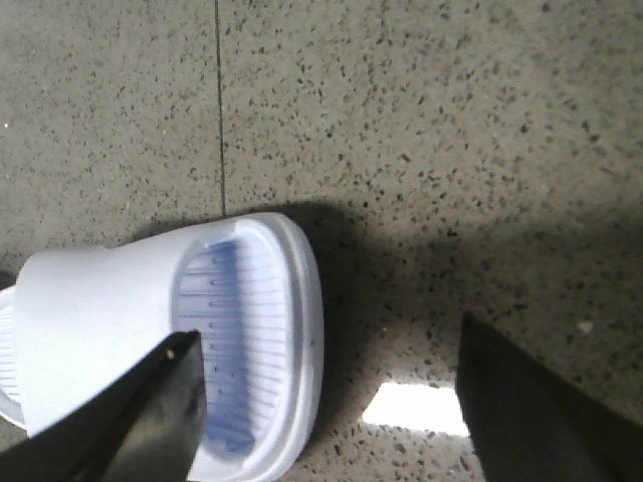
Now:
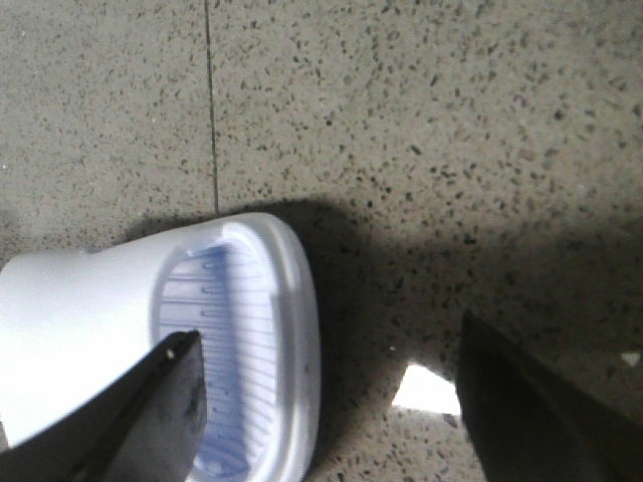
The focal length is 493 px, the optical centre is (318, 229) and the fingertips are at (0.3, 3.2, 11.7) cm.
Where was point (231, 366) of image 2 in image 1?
[238, 351]
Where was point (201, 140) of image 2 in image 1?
[210, 150]
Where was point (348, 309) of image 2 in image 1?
[345, 296]
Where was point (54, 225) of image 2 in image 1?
[59, 230]
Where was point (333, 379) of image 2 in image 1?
[331, 359]
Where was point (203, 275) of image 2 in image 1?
[213, 269]
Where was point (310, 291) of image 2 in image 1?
[316, 279]
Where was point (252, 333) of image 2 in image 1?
[260, 319]
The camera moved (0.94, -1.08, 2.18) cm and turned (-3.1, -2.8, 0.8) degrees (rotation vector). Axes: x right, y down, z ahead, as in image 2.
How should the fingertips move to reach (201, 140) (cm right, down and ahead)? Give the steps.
In image 1: (210, 150)
Lens distortion: small
Corrected for the turn = (210, 150) rotated by (3.1, 2.8, -0.8) degrees = (233, 125)
Disparity in x = 233 - 201 = 32 px
Pixels from centre = 233 - 318 = -85 px
Depth = (focal length · move right - pixels from centre · move ahead) / disparity = (493 · 0.94 - (-85) · 2.18) / 32 = (463.42 - (-185.3)) / 32 = 648.72 / 32 = 20.3 cm
Right of the camera = (x - centre x) · depth / focal length = (201 - 318) · 20.3 / 493 = -4.8 cm
Down from the camera = (y - centre y) · depth / focal length = (140 - 229) · 20.3 / 493 = -3.7 cm
From the fingertips = (right, down, depth) - fingertips = (-4.8, -3.7, 20.3) - (0.3, 3.2, 11.7) = (-5.1, -6.9, 8.6) cm
Between the fingers? no
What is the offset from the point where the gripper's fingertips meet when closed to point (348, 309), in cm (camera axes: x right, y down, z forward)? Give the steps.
In image 1: (345, 296)
Lens distortion: small
Corrected for the turn = (345, 296) rotated by (3.1, 2.8, -0.8) degrees = (370, 269)
Disparity in y = 269 - 309 = -40 px
Pixels from centre = 269 - 229 = 40 px
Depth = (focal length · move down - pixels from centre · move ahead) / disparity = (493 · (-1.08) - 40 · 2.18) / (-40) = (-532.44 - 87.2) / (-40) = -619.64 / (-40) = 15.5 cm
Right of the camera = (x - centre x) · depth / focal length = (348 - 318) · 15.5 / 493 = 0.9 cm
Down from the camera = (y - centre y) · depth / focal length = (309 - 229) · 15.5 / 493 = 2.5 cm
From the fingertips = (right, down, depth) - fingertips = (0.9, 2.5, 15.5) - (0.3, 3.2, 11.7) = (0.6, -0.7, 3.8) cm
Between the fingers? no
